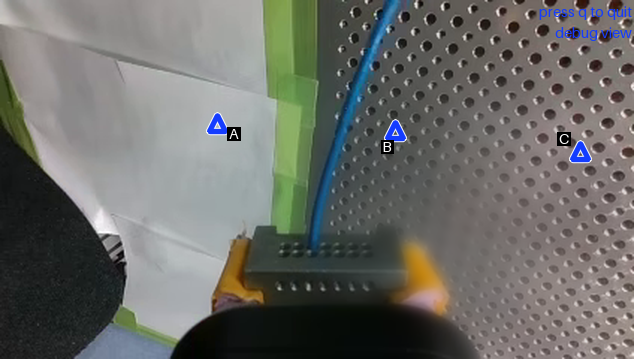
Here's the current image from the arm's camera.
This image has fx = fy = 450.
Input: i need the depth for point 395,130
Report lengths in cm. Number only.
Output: 40.1
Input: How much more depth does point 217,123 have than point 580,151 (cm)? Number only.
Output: 12.6
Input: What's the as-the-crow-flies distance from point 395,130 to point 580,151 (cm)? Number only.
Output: 14.6
